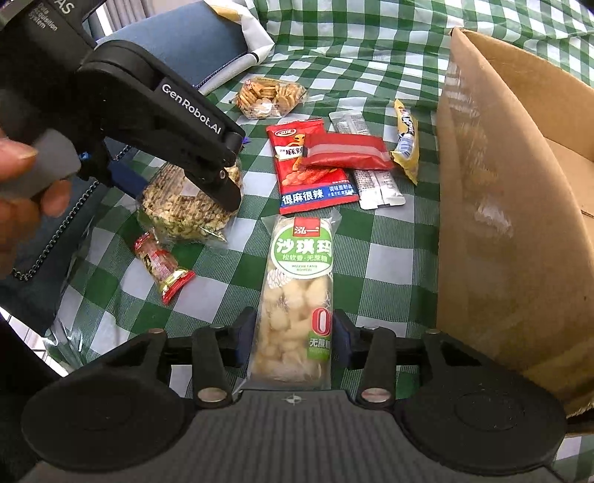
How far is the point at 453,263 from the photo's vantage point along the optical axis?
158 millimetres

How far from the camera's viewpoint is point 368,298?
0.191 m

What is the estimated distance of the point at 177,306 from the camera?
0.195 m

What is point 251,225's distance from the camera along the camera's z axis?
235mm

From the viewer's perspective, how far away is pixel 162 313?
191mm

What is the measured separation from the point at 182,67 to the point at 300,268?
35.7 centimetres

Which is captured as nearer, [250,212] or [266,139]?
[250,212]

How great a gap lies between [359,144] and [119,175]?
0.217 m

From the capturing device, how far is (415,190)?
0.796 ft

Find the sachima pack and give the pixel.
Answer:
(295,297)

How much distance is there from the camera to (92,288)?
191 millimetres

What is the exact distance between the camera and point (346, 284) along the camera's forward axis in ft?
0.654

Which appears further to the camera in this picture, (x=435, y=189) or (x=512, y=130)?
(x=435, y=189)

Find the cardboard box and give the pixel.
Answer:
(494, 208)

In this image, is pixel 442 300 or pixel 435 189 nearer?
pixel 442 300

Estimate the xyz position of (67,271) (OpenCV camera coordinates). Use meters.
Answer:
(-0.227, 0.022, 0.202)

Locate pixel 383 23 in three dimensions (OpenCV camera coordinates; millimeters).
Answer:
(160, -420, 367)

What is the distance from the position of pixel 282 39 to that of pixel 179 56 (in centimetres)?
26.3

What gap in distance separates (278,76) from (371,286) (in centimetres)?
37.6
